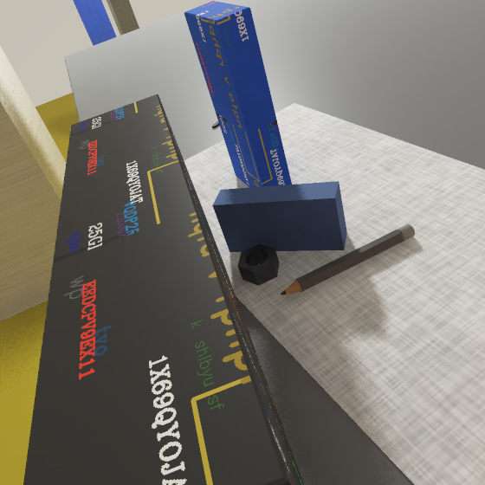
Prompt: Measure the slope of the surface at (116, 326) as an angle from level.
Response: 0 deg

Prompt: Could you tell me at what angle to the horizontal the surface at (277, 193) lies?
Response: 0 deg

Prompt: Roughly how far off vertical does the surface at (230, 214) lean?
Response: 0 deg

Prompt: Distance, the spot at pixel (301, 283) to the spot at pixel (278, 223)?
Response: 2 inches

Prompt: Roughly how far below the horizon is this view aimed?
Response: 37 deg

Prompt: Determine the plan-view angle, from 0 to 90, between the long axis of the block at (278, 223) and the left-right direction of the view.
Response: 16 deg

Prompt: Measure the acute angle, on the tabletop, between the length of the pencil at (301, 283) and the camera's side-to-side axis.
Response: 22 deg

